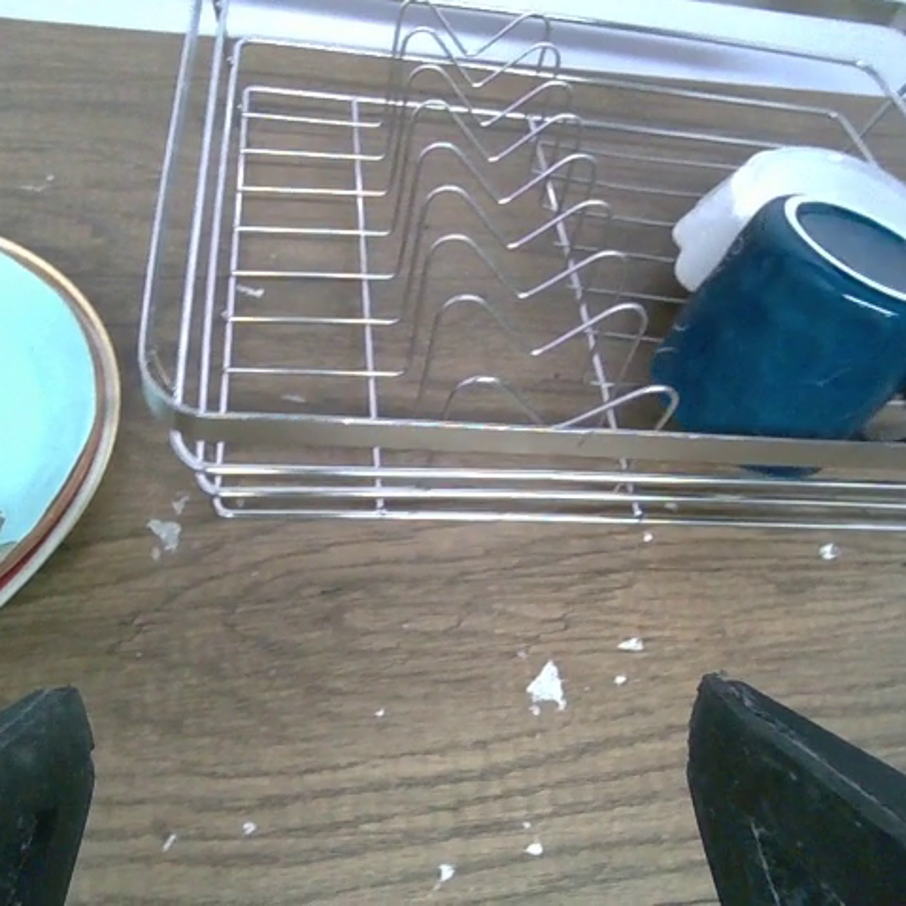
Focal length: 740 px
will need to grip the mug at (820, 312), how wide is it 83 mm
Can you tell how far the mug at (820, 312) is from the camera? 263 mm
